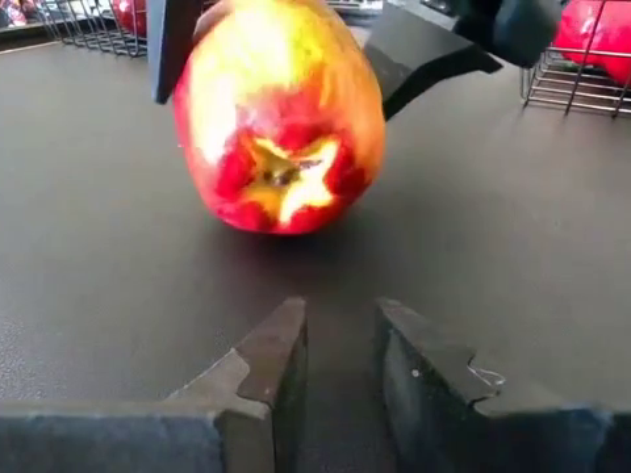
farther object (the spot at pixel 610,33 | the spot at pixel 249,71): The spot at pixel 610,33.
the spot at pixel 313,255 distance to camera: 0.170 m.
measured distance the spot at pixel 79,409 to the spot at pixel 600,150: 0.297 m.
